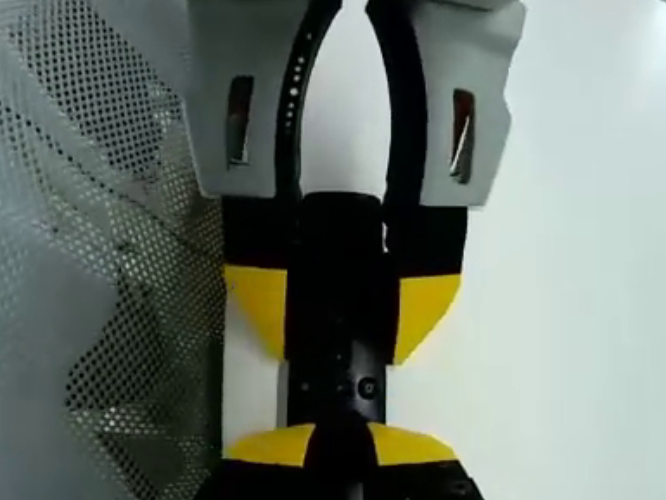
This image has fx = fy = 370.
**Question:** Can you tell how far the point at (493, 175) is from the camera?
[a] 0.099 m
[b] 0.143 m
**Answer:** a

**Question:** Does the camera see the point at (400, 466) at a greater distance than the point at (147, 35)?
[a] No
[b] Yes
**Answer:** a

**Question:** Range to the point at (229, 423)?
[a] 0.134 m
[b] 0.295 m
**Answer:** a

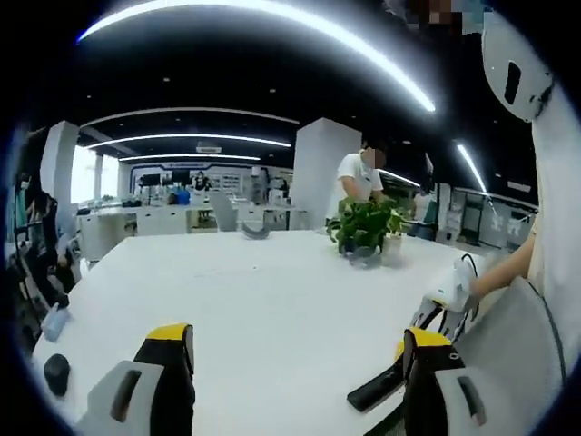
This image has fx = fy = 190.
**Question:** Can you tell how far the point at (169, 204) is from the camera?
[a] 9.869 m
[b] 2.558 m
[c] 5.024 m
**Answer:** b

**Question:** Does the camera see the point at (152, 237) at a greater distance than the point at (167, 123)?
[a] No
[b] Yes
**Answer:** a

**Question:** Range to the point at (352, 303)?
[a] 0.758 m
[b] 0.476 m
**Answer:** b

